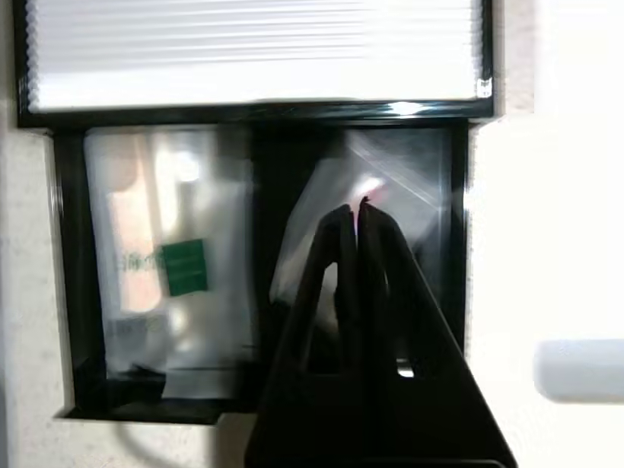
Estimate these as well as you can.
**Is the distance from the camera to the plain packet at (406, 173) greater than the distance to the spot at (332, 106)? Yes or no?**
Yes

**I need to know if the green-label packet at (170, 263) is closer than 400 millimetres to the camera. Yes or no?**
Yes

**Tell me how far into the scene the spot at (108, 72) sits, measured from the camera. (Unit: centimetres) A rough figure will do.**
21

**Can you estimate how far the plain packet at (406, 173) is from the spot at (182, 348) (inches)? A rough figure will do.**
6

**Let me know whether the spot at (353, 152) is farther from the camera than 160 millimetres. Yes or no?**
Yes

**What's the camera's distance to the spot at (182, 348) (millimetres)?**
273

